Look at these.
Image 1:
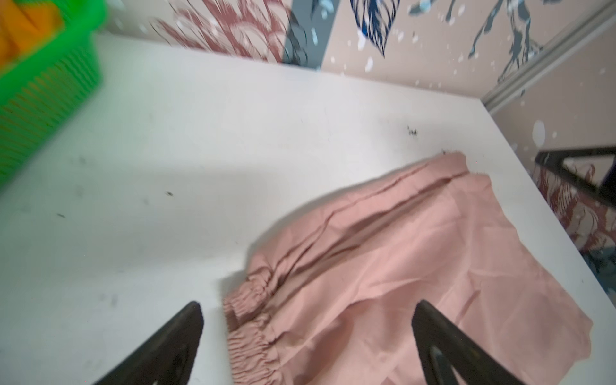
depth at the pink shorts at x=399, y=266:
28 cm
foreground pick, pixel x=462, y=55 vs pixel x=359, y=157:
Pixel x=359, y=157
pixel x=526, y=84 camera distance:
59 cm
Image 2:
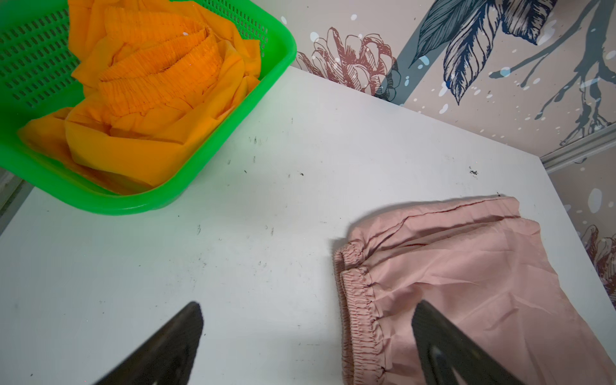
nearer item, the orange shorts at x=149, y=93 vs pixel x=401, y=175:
The orange shorts at x=149, y=93
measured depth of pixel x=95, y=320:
22 cm
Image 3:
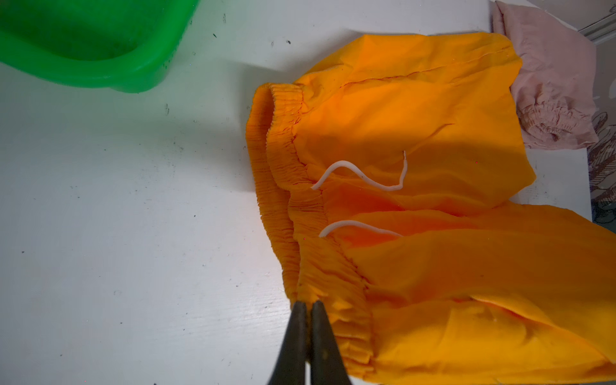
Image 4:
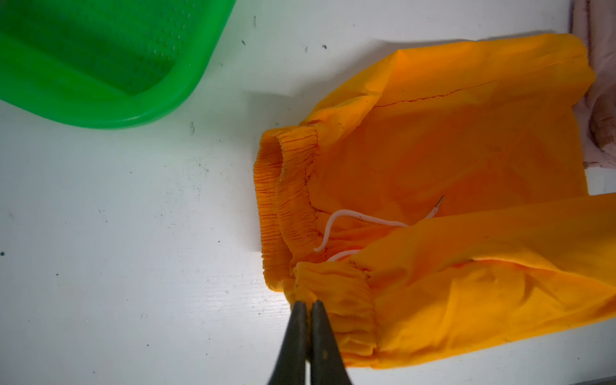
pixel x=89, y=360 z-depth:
21 cm
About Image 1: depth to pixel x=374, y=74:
52 cm
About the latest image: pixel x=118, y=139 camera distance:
21 cm
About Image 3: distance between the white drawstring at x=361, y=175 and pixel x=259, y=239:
15 cm
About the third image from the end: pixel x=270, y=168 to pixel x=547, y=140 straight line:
85 cm
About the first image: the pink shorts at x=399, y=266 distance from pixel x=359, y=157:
18 cm
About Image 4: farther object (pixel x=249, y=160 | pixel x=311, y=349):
Pixel x=249, y=160
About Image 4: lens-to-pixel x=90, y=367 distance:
21 cm
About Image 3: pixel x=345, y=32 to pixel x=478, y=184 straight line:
31 cm
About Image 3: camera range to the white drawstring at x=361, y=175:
27 cm
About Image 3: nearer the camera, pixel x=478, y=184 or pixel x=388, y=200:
Pixel x=388, y=200
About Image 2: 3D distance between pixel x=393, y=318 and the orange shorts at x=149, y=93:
42 cm
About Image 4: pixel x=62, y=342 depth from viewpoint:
20 cm
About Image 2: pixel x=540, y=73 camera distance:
50 cm
